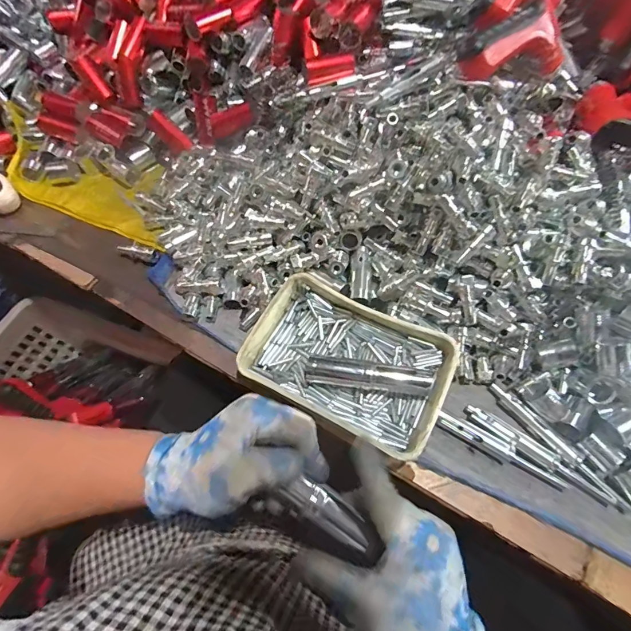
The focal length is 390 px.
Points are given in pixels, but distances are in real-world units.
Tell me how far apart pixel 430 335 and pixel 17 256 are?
93.0 cm

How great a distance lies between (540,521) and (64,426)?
1.431 feet

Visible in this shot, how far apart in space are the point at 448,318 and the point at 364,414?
0.467ft

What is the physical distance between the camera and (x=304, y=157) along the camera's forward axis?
45.1 cm

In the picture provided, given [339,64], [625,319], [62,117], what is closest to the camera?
[625,319]

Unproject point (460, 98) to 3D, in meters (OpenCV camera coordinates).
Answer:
(0.157, -0.235, 0.427)

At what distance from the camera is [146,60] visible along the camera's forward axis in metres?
0.582

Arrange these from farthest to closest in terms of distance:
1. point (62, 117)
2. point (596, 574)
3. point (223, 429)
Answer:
point (62, 117)
point (596, 574)
point (223, 429)

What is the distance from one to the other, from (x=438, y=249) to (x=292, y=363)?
20.6 cm

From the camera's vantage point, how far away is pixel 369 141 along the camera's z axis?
0.458m

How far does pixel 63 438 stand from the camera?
322 millimetres

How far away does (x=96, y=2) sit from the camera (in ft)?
1.958

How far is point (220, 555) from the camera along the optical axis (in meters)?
0.354

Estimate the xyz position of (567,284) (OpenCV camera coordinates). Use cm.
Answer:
(26.3, -3.2, 41.2)

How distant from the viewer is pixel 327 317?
452mm

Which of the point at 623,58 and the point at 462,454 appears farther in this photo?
the point at 623,58

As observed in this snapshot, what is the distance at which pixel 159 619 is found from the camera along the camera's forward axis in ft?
0.777

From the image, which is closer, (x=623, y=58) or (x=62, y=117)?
(x=623, y=58)

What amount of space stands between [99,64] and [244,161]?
29.6cm

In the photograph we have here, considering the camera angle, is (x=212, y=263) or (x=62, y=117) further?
(x=62, y=117)

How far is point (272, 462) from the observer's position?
0.250 meters

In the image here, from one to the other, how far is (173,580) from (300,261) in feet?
1.020

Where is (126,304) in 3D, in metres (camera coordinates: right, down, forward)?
(-0.239, -0.014, 0.496)
